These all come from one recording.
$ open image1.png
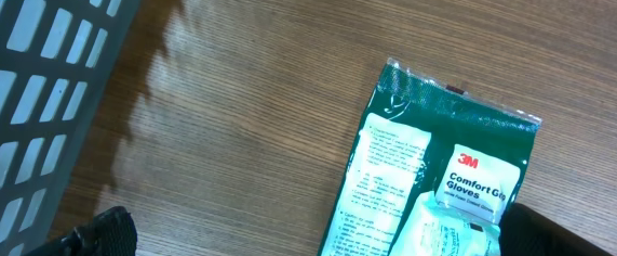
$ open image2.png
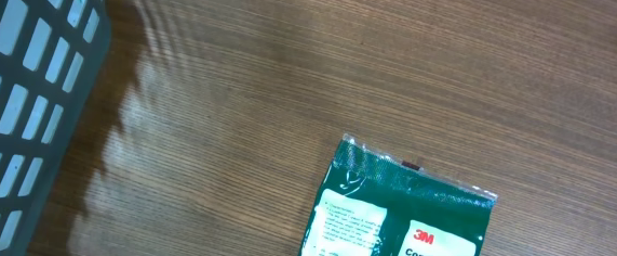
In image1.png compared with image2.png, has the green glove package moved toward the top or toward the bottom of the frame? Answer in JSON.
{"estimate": "toward the top"}

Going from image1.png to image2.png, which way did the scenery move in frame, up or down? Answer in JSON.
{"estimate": "down"}

